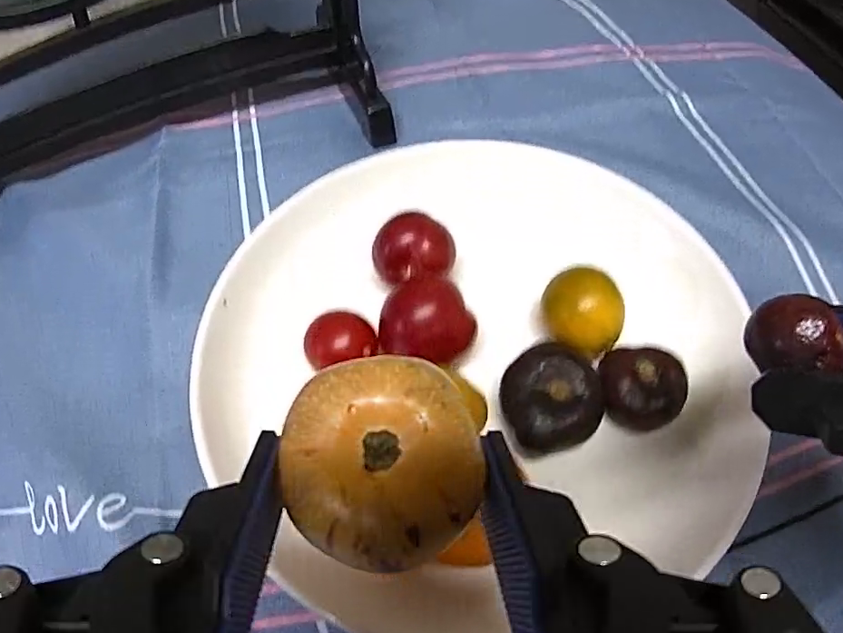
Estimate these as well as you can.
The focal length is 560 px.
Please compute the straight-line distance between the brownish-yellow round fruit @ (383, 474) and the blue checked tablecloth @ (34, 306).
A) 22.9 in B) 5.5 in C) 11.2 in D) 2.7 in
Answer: C
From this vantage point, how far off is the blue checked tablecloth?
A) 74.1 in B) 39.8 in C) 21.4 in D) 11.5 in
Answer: D
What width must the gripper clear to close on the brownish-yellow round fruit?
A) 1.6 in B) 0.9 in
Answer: A
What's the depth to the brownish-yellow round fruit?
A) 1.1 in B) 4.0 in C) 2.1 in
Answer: B
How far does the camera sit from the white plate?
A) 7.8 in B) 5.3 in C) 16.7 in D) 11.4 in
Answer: D
